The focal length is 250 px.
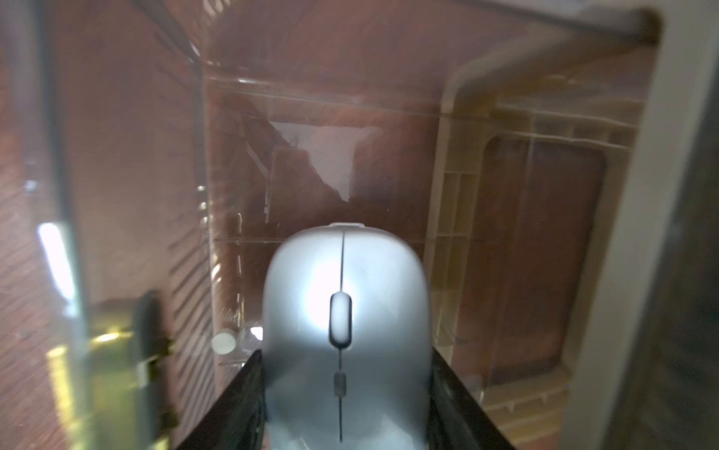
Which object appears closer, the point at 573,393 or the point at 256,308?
the point at 573,393

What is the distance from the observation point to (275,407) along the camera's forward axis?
79mm

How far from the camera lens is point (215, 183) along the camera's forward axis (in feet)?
0.34

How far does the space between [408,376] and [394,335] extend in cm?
1.3

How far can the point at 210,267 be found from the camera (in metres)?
0.11

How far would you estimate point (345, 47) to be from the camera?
0.346 feet

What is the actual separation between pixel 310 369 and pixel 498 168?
0.434 ft

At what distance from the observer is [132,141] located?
3.66 inches

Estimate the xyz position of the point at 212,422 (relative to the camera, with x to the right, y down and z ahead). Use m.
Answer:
(-0.035, 0.047, 0.063)

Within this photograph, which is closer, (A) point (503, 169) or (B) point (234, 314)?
(B) point (234, 314)

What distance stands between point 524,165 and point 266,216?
5.62 inches

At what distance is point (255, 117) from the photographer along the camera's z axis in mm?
102

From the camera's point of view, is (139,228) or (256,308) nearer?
(139,228)

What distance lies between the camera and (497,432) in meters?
0.06

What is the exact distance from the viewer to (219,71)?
0.10m

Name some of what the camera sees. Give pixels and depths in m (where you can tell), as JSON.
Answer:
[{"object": "cream organiser", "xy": [460, 194]}, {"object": "clear drawer", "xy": [233, 89]}, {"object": "silver mouse", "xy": [345, 308], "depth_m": 0.078}]

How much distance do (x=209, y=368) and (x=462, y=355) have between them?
14.7 centimetres

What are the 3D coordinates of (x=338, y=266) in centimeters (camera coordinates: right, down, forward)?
(-0.4, 1.3, 7.9)
